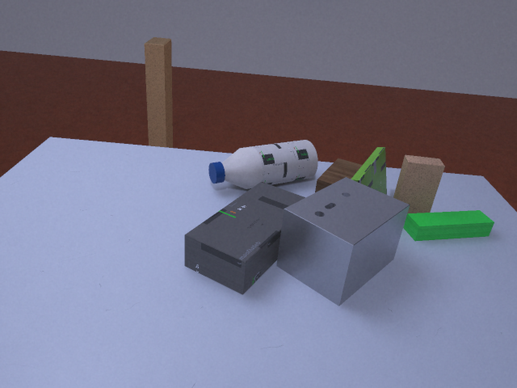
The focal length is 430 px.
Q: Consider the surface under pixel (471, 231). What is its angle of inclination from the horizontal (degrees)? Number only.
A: 90
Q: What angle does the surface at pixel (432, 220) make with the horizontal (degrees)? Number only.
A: 0
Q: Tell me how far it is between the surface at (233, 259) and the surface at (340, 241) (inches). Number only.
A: 4.2
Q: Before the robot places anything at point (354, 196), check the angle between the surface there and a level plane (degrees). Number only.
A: 1
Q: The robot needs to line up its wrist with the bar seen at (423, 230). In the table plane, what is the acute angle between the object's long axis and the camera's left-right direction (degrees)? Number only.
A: 12
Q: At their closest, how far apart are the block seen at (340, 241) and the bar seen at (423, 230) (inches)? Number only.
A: 2.3
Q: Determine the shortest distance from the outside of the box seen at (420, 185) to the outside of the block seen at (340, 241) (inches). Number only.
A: 3.3
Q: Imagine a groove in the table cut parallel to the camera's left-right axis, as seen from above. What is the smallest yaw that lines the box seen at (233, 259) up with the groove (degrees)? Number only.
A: 59
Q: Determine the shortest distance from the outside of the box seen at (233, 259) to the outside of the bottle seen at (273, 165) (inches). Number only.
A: 1.4
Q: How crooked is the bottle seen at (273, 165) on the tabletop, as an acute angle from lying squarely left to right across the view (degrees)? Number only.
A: 28
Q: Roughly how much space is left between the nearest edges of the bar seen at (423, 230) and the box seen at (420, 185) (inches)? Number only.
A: 0.3
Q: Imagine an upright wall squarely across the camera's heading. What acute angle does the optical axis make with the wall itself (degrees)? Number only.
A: 61
